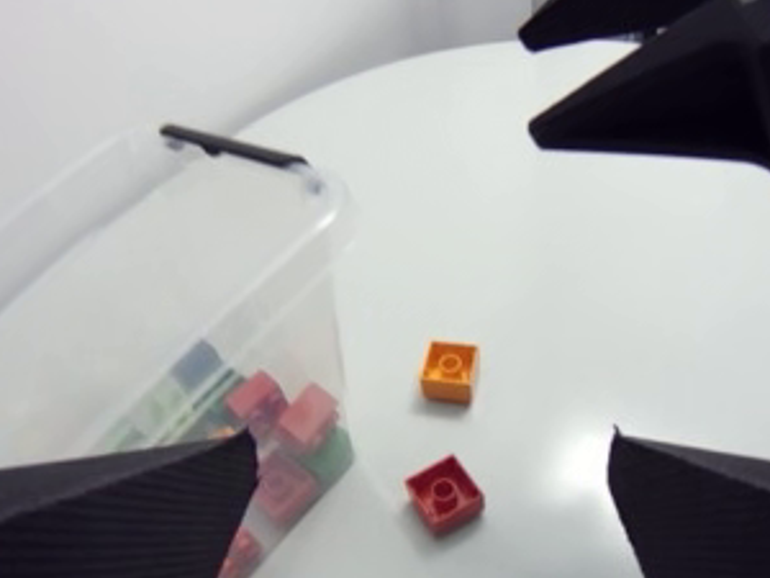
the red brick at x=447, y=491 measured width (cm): 3.5
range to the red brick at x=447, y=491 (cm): 30.9
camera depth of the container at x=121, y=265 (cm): 31.9
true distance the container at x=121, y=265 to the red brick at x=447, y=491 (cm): 23.5
